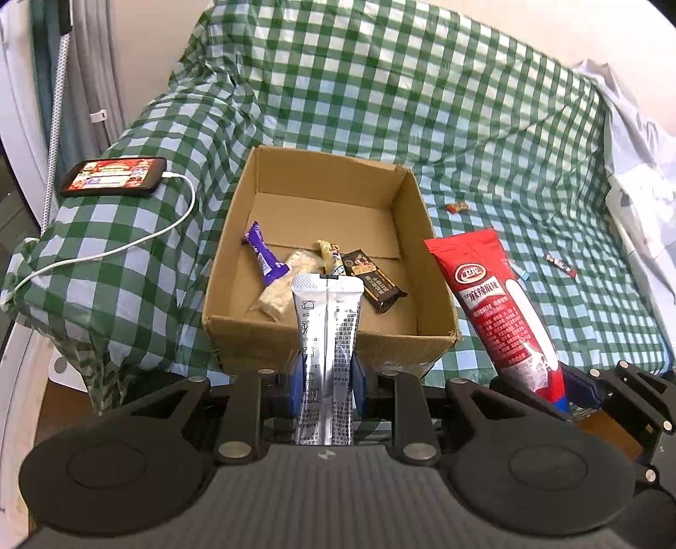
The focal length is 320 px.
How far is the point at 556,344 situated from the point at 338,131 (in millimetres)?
678

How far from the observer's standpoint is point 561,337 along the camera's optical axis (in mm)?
491

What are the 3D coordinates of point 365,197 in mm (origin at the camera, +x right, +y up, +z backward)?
(68, 158, -571)

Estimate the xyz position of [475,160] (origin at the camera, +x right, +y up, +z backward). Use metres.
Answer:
(0.392, 0.325, -0.731)

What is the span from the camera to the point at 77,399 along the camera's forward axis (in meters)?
0.671

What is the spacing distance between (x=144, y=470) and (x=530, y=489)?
76 mm

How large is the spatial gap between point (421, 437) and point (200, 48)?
867mm

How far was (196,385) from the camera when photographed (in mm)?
85

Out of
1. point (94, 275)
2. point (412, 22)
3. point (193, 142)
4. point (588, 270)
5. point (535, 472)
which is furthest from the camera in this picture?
point (588, 270)

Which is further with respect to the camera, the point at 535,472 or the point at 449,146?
the point at 449,146

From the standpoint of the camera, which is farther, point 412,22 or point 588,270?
point 588,270

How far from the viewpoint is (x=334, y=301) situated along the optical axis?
5.99 inches

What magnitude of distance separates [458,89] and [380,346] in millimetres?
692

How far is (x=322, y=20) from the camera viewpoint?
1.765 feet

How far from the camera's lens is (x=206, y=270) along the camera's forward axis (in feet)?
1.522

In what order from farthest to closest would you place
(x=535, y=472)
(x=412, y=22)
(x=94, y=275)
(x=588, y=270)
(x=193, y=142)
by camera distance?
(x=588, y=270)
(x=412, y=22)
(x=193, y=142)
(x=94, y=275)
(x=535, y=472)

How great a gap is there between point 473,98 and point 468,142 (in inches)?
4.94

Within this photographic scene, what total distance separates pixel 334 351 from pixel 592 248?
3.222 feet

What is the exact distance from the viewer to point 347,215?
1.868ft

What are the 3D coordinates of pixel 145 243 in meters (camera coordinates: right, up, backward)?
(-0.221, 0.047, -0.332)

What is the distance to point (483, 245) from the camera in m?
0.175

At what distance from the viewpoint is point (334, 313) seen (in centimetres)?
15.0

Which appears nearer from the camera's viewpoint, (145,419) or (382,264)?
(145,419)
